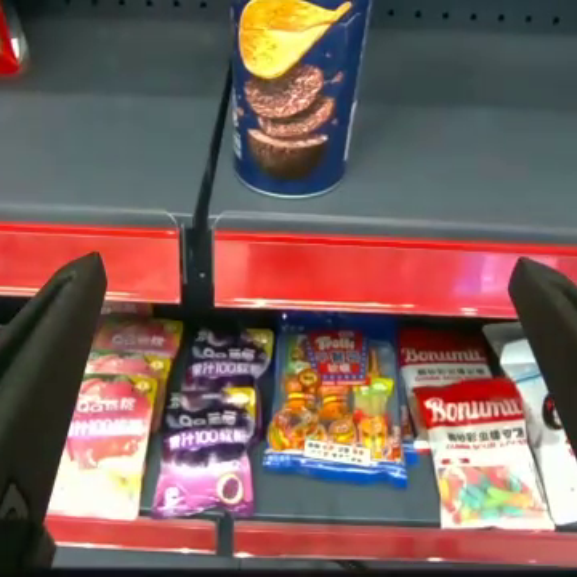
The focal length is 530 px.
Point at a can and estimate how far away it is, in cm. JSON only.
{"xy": [298, 37], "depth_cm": 22.0}
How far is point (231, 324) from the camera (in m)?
0.706
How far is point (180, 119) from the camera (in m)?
0.338
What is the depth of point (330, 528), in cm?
56.5
